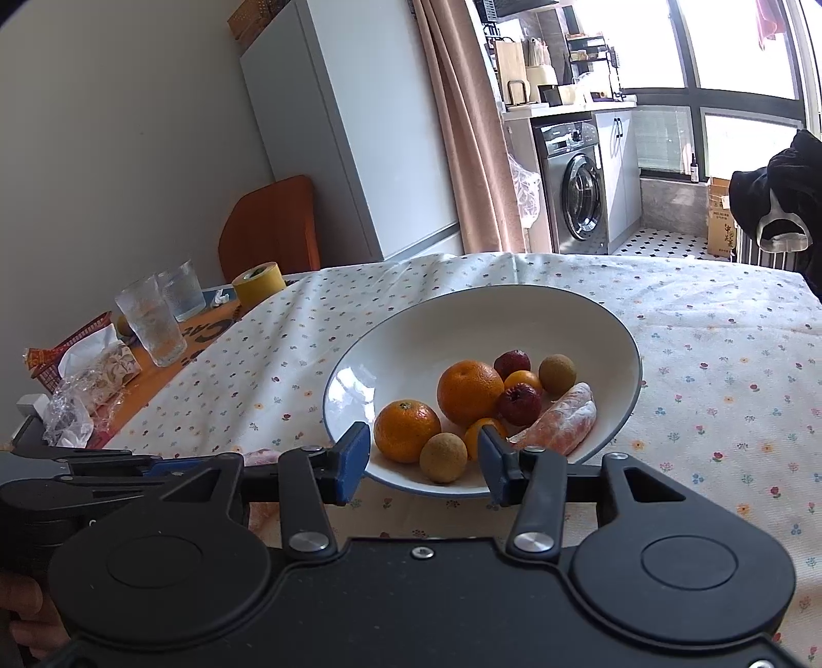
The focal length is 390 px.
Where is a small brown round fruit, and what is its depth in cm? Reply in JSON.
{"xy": [443, 458], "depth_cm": 19.5}
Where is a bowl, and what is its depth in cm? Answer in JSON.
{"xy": [398, 360], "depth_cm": 30.3}
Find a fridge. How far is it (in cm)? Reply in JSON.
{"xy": [338, 82], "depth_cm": 81.7}
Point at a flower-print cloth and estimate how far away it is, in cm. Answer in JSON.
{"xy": [729, 409], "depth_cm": 18.8}
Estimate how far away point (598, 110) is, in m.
1.638
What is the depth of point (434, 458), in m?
0.196
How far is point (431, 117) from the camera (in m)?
1.043
